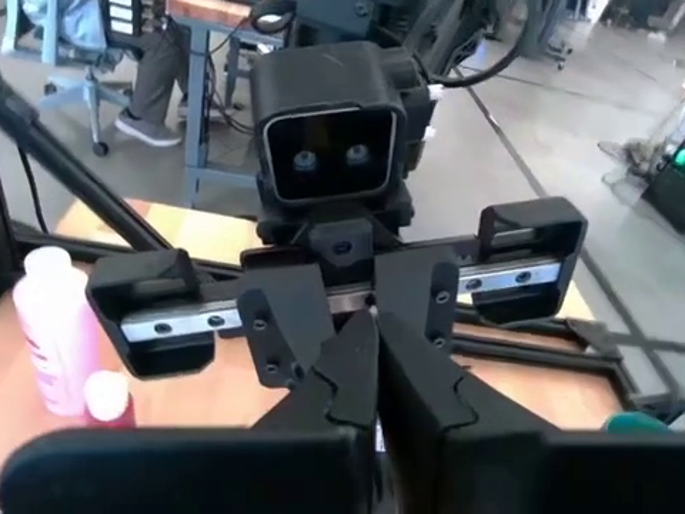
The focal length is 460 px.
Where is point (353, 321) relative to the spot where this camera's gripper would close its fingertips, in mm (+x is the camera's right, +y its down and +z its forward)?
(-6, -4, -12)

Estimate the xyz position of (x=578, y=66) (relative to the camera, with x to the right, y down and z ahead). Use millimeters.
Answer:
(2730, -2203, 5341)

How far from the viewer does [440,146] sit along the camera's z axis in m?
3.18

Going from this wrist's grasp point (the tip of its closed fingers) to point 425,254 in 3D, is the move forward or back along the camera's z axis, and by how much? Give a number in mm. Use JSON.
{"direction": "forward", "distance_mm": 49}

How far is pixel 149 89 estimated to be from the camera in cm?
207.9

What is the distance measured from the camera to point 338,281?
183mm

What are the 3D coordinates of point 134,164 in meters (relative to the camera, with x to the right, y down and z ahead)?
(-0.962, -0.427, 2.119)

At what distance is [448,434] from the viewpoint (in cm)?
6.0

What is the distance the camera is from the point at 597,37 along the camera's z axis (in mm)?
5790

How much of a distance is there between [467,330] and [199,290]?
0.46 m

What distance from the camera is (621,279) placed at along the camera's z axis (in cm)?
241.6

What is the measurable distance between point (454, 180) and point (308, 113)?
2808mm

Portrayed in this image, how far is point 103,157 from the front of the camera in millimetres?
2117

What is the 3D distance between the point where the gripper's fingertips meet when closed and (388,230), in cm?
7.6

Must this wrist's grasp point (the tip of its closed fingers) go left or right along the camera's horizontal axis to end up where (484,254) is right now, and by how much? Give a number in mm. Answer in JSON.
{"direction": "right", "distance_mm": 48}

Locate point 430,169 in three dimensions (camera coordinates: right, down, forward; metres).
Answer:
(0.545, -0.546, 2.880)

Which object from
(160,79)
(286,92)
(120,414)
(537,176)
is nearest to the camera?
(286,92)

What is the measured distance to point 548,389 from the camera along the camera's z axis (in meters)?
0.56

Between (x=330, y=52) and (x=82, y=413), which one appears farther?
(x=82, y=413)

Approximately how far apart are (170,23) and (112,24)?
19.6 centimetres

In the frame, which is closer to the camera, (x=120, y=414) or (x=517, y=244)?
(x=517, y=244)

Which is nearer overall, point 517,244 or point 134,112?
point 517,244

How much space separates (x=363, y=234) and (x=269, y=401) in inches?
12.97

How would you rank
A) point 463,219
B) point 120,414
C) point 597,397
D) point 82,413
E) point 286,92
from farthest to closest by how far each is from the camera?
point 463,219 → point 597,397 → point 82,413 → point 120,414 → point 286,92

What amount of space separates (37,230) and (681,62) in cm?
678.8

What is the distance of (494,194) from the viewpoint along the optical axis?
2.80 metres

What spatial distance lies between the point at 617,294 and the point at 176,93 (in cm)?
243.4
